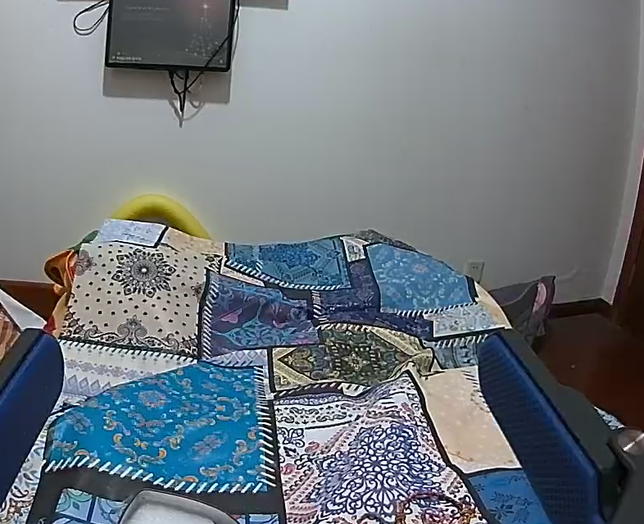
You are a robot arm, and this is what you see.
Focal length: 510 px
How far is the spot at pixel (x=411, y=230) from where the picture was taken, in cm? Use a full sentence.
Seen from the camera, the spot at pixel (x=411, y=230) lies at a depth of 187.9 cm.

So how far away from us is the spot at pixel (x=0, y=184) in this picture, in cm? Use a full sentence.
Looking through the camera, the spot at pixel (x=0, y=184) is about 144.4 cm away.

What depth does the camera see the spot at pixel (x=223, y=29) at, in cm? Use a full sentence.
The camera is separated from the spot at pixel (x=223, y=29) by 139.0 cm.

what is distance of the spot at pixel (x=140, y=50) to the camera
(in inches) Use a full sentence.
From the lens, the spot at pixel (x=140, y=50) is about 53.2 in away.

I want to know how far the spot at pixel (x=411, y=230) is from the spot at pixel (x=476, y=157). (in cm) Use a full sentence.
Taking depth into account, the spot at pixel (x=411, y=230) and the spot at pixel (x=476, y=157) are 37.8 cm apart.

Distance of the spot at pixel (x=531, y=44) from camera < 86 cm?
no

